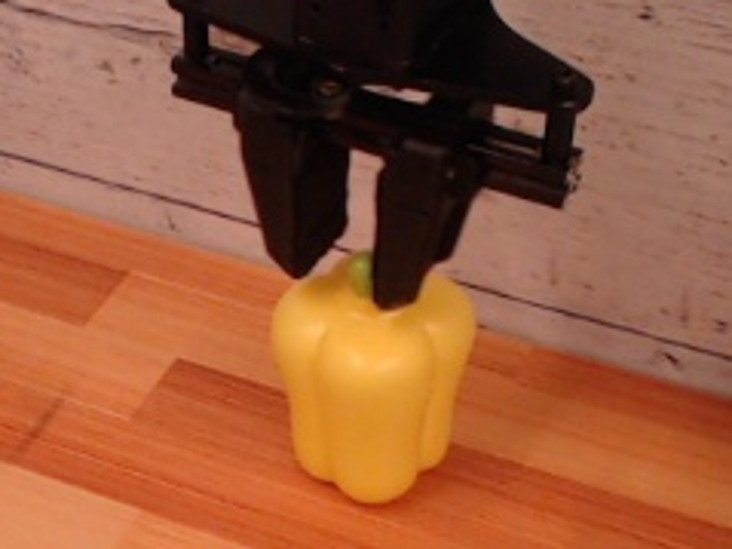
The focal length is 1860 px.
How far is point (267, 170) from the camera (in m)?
0.443
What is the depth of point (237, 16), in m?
0.425
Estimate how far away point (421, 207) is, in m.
0.425
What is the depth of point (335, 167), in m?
0.462
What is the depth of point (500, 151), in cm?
41.6
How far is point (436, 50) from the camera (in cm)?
41.2
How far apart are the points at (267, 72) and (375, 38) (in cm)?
3.8
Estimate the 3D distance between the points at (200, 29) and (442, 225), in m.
0.075
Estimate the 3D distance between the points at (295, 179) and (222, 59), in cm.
3.4
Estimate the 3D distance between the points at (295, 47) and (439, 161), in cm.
4.1
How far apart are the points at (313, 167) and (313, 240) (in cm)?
2.3
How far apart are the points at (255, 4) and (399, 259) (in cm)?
6.7
